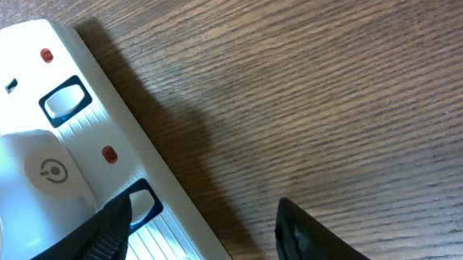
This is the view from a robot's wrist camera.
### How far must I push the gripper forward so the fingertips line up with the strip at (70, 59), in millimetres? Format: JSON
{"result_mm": 41}

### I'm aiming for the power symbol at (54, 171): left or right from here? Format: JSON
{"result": "left"}

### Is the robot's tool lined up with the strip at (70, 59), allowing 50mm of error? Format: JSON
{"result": false}

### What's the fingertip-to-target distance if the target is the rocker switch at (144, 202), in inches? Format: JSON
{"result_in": 1.0}

